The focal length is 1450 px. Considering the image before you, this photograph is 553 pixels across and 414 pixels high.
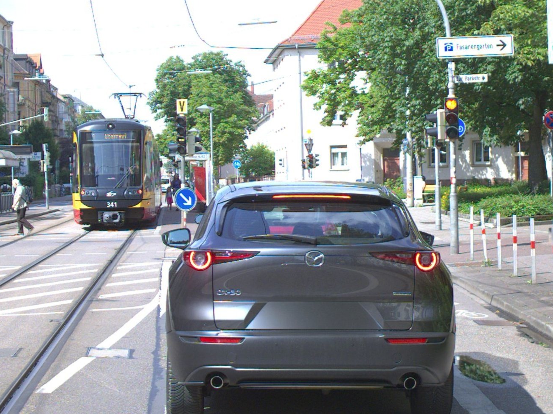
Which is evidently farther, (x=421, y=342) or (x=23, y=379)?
(x=23, y=379)

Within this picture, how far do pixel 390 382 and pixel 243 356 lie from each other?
862 millimetres

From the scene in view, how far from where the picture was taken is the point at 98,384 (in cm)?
1096

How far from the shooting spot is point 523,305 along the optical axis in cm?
1759

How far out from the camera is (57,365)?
466 inches

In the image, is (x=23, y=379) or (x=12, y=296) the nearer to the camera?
(x=23, y=379)

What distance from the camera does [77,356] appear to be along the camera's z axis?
12622mm

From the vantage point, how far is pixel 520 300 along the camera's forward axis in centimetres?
1801

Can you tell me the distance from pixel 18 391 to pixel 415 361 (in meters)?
3.44

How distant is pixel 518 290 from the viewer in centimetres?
1914

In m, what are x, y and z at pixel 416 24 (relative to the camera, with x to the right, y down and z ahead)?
(4.97, -6.42, 51.45)

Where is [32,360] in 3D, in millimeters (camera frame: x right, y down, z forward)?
(-2056, 1286, 12261)

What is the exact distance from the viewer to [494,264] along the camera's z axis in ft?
79.2

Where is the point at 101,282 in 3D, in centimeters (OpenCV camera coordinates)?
(-259, 111, 2155)

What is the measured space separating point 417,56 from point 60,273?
26540 mm

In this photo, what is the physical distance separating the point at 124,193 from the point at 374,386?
120ft

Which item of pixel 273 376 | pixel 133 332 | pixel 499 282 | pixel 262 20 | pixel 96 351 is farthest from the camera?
pixel 262 20

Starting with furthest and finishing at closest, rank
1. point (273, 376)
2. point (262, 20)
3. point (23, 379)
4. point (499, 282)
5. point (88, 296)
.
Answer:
point (262, 20) > point (499, 282) > point (88, 296) > point (23, 379) > point (273, 376)

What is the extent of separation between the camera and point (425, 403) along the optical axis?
9.05 meters

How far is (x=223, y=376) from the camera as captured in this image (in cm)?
841

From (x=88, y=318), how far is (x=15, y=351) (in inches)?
113

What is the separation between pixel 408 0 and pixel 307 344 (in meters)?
40.6

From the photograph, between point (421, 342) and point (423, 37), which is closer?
point (421, 342)
